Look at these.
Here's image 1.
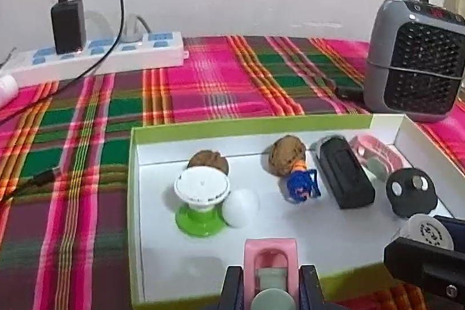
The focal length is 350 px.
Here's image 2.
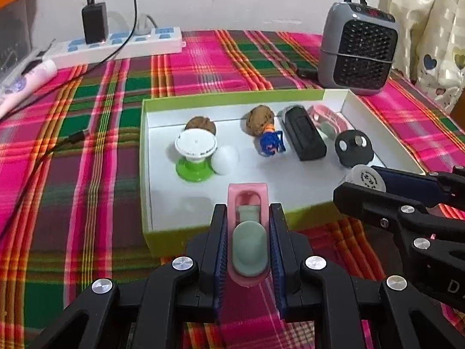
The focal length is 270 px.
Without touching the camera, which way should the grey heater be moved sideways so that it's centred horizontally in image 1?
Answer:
left
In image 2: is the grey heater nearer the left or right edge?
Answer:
right
